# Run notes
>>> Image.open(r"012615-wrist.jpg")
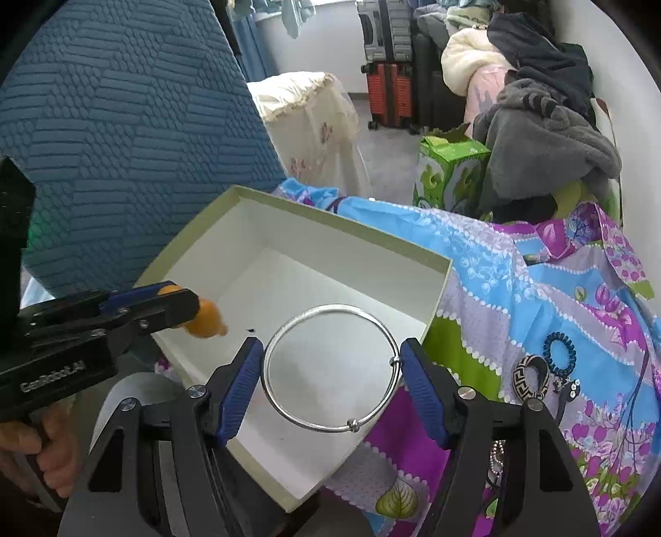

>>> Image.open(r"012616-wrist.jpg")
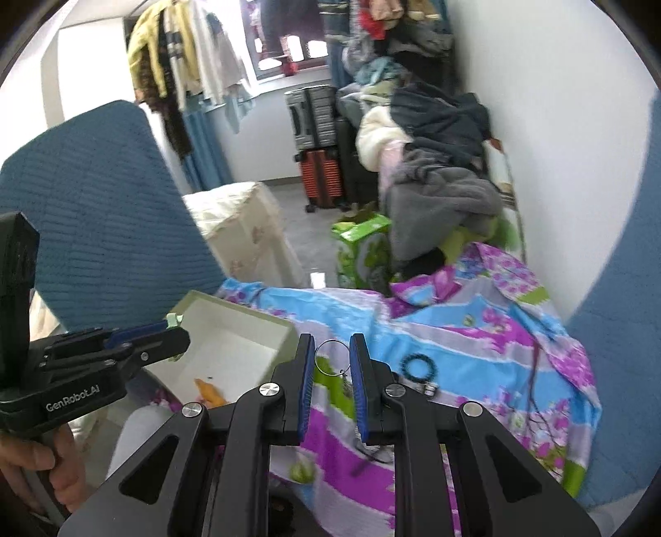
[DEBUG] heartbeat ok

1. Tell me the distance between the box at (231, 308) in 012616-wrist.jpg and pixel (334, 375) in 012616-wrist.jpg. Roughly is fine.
19 centimeters
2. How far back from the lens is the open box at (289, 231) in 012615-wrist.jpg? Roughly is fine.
26 centimeters
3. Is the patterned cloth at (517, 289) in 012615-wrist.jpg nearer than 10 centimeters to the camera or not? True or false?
false
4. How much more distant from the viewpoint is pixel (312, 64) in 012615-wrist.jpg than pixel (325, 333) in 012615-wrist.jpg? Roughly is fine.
130 centimeters
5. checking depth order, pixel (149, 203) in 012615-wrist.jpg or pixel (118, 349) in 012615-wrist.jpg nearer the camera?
pixel (118, 349) in 012615-wrist.jpg
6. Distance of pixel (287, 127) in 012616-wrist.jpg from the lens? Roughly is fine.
190 centimeters
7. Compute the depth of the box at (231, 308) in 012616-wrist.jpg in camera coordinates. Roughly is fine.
39 centimeters
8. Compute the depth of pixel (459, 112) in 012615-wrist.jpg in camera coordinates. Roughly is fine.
91 centimeters
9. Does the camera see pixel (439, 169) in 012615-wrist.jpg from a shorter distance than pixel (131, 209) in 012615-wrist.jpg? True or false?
false
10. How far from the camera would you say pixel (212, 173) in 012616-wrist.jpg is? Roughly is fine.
208 centimeters
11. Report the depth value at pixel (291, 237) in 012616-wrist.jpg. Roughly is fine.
153 centimeters
